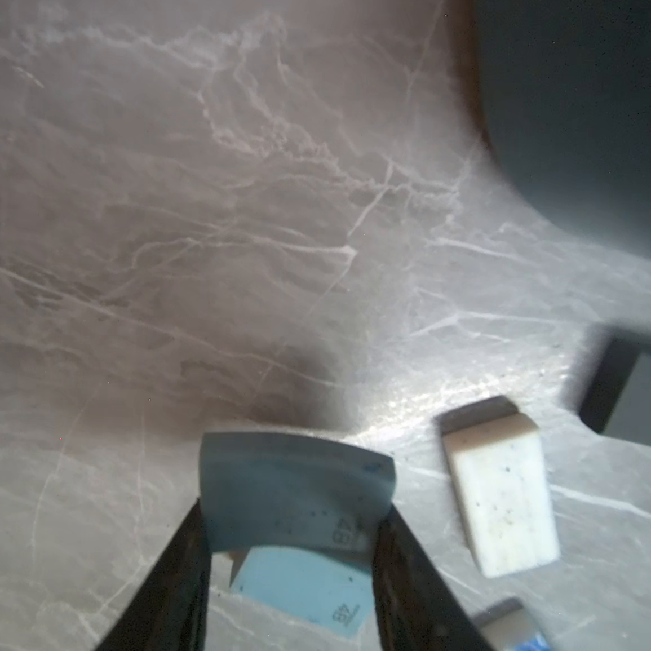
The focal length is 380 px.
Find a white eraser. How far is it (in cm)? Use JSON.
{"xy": [492, 452], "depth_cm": 10.5}
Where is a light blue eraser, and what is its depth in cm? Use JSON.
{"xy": [319, 588], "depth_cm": 11.7}
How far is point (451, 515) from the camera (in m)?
0.12
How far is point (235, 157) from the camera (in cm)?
9.5
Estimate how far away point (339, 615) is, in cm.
12.0
